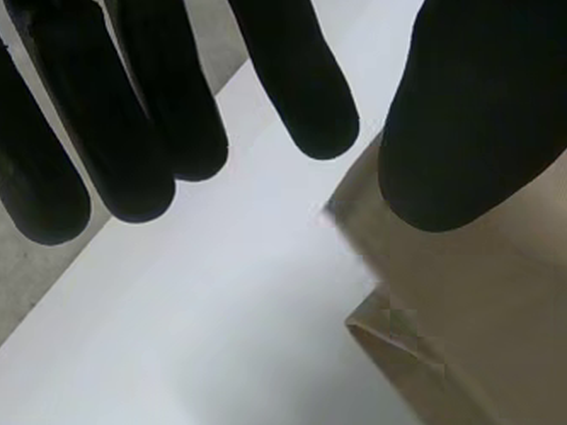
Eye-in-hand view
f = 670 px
* **further back: point [263, 247] or point [19, 354]:** point [19, 354]
* **camera-to-point [16, 264] distance:** 52.4cm
* **estimated 3D distance, point [19, 354] to point [317, 191]:** 28.3cm
* **d(point [360, 7], point [298, 228]):** 23.4cm
* **real distance point [114, 323] to point [263, 247]:** 11.8cm
* **farther one between point [114, 323] and point [298, 228]:** point [114, 323]
